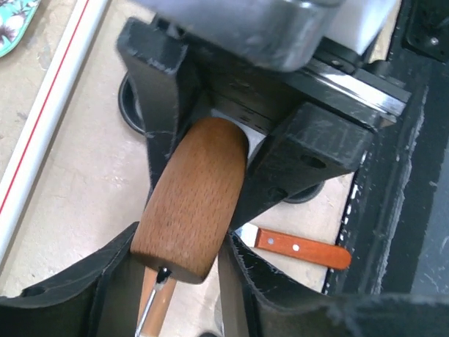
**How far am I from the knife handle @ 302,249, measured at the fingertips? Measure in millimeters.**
About 241 mm.

